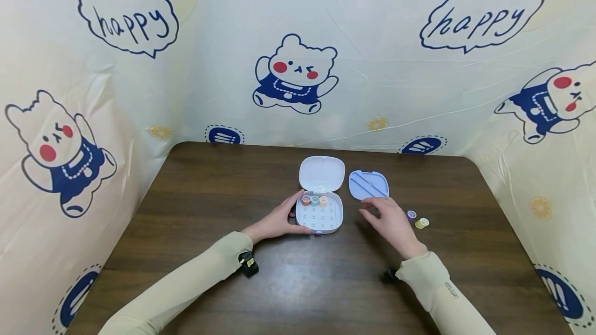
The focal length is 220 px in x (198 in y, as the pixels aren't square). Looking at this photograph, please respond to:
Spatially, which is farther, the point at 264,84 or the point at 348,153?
the point at 348,153

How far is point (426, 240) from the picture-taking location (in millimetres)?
561

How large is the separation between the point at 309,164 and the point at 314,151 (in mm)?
221

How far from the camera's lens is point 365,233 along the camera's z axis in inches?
22.50

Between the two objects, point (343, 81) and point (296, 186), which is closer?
point (343, 81)

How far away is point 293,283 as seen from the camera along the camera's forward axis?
47.6 cm

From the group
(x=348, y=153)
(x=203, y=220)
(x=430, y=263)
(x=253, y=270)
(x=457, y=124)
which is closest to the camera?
(x=430, y=263)

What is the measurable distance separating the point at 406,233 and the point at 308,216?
0.781 feet

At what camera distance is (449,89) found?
1.671 ft

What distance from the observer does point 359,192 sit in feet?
2.062

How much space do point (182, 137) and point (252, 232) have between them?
0.476 metres

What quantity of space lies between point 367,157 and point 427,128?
0.212 metres

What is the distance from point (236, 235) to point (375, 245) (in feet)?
1.104

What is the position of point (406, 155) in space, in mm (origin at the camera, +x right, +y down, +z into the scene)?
(363, -47, 789)

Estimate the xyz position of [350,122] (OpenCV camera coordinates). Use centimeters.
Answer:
(12.7, -14.1, 62.0)

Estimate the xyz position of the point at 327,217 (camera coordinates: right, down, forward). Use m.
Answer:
(0.057, 0.148, 0.576)

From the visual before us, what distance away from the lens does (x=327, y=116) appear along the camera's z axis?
1.977 feet

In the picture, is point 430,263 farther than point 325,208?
No

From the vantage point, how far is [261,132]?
682 millimetres

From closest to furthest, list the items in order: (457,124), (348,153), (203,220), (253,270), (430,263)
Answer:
(430,263) → (253,270) → (203,220) → (457,124) → (348,153)

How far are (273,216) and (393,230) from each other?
0.847ft

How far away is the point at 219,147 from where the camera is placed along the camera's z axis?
74.3cm

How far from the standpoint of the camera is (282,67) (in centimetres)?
47.6
